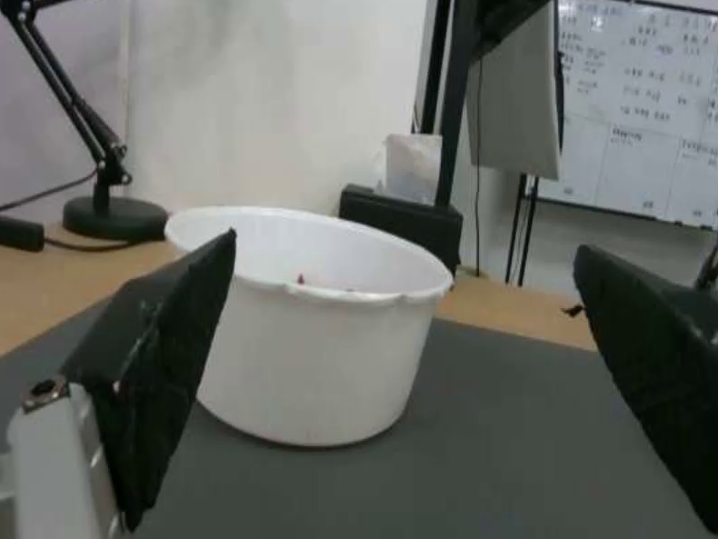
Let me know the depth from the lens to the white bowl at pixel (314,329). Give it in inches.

11.0

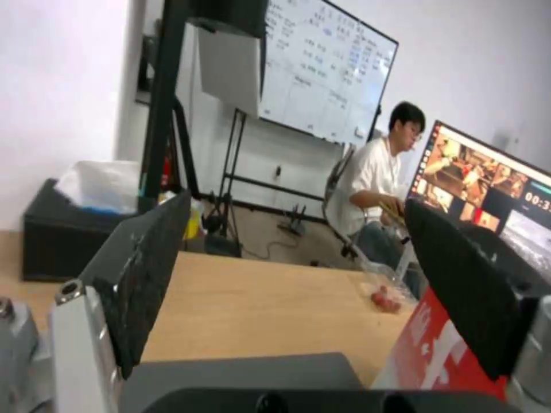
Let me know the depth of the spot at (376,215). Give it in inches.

82.2

